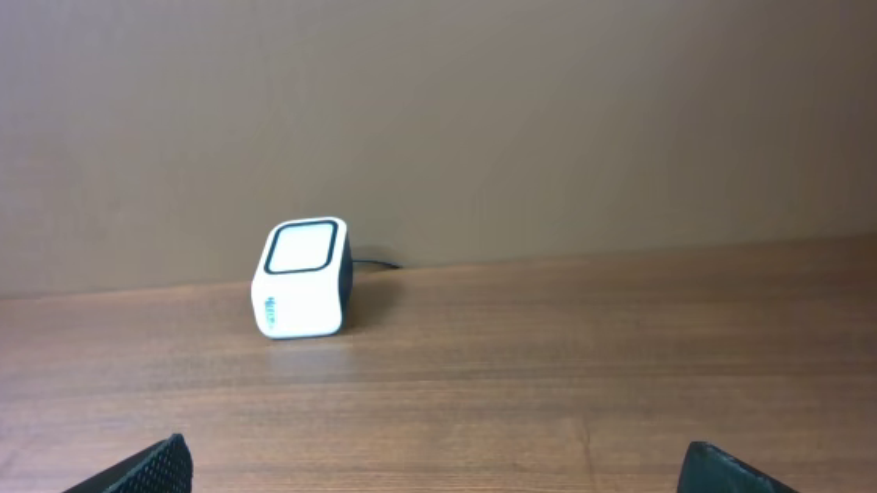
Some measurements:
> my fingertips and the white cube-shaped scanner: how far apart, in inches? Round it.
roughly 17 inches
